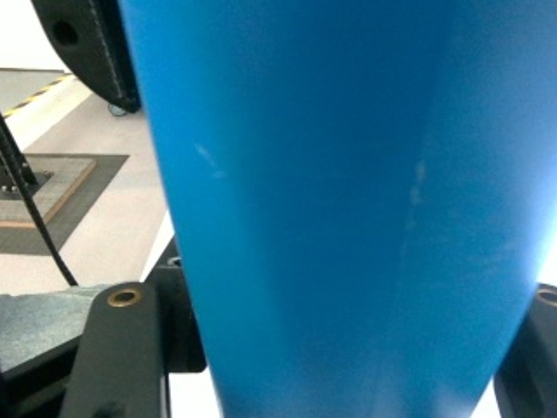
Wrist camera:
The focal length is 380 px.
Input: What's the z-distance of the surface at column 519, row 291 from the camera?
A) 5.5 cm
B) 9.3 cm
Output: A
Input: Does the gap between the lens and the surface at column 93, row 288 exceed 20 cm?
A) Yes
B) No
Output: A
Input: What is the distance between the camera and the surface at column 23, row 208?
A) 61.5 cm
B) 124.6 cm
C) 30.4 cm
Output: B
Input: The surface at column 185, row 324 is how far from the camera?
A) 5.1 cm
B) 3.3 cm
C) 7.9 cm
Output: C
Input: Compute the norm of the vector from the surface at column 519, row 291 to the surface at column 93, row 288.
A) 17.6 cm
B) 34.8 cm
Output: B
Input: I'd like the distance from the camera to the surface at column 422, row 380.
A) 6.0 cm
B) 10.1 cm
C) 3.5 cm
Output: A
